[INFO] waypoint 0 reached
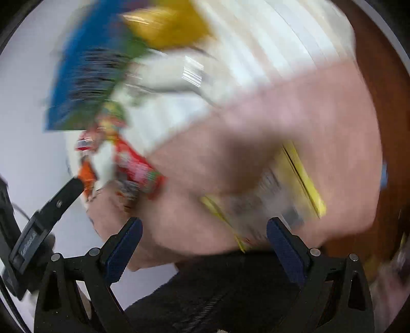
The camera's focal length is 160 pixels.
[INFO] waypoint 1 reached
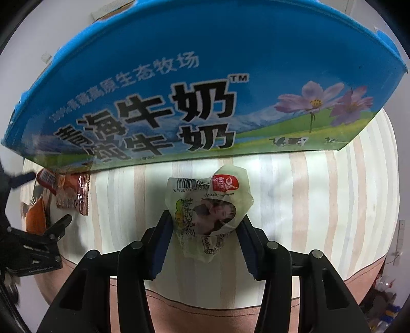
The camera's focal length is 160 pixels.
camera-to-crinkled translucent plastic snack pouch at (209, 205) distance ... 99 millimeters.
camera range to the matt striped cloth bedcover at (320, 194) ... 108 millimeters.
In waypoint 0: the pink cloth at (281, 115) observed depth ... 151 millimeters.
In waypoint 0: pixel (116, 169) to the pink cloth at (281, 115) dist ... 322 millimeters.
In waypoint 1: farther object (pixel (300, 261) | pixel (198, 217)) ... Pixel (198, 217).
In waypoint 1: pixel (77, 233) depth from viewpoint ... 149 millimeters.
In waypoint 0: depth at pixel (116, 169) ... 309 millimeters.
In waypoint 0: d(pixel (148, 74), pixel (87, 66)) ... 101 millimeters.
